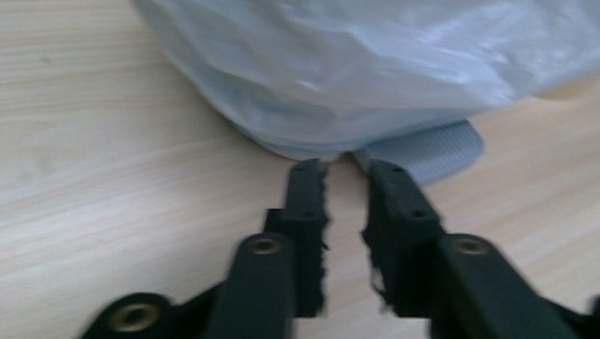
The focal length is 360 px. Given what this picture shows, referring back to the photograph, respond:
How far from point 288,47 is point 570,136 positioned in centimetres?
24.2

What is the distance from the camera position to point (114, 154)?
17.9 centimetres

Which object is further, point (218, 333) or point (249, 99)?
point (249, 99)

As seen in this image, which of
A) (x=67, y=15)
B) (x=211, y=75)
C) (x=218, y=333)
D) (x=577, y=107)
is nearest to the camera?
(x=218, y=333)

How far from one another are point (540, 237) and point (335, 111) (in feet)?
0.498

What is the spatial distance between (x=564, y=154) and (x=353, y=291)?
18.9 cm

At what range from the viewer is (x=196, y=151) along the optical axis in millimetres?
189

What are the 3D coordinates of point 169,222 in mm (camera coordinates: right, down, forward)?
(-59, 24, 166)

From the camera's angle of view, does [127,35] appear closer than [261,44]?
No

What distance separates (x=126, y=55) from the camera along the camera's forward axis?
215mm

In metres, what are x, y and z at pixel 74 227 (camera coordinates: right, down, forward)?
(-0.096, 0.025, 0.157)

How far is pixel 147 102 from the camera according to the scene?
20.0 cm

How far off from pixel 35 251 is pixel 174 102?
0.096 m

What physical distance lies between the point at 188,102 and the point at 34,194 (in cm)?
8.4

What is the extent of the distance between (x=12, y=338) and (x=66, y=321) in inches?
0.65

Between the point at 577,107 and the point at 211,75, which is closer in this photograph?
the point at 211,75

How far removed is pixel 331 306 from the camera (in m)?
0.159

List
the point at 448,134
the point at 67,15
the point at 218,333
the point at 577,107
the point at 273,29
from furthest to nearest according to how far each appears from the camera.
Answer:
the point at 577,107, the point at 67,15, the point at 448,134, the point at 273,29, the point at 218,333

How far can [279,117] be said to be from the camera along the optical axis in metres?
0.148

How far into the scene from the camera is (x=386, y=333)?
0.516ft

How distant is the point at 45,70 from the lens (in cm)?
19.8

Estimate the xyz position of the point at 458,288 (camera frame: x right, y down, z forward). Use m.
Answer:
(0.027, 0.020, 0.061)

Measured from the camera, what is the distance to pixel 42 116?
0.183 m
